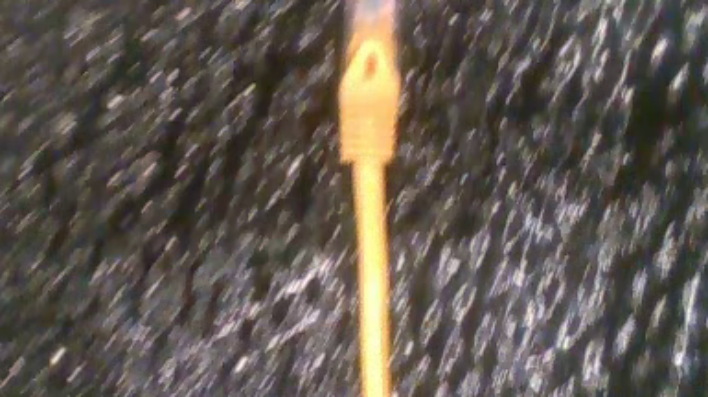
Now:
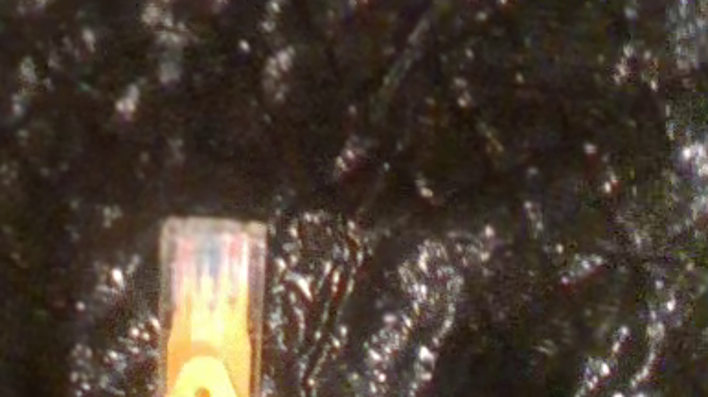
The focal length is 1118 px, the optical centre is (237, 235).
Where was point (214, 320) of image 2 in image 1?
[373, 30]
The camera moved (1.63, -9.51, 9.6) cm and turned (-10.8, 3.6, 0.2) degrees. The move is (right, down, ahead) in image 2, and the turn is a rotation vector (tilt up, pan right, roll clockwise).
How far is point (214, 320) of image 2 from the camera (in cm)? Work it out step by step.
Match in image 1: (373, 30)
Lens distortion: small
Corrected for the turn = (373, 30) rotated by (10.8, -3.6, -0.2) degrees = (306, -197)
Shift in y = -197 - 320 = -517 px
Pixels from centre = -197 - 235 = -432 px
Depth = (focal length * move down - pixels from centre * move ahead) / shift = (1118 * (-9.51) - (-432) * 9.6) / (-517) = (-10632.18 - (-4147.2)) / (-517) = -6484.98 / (-517) = 12.5 cm
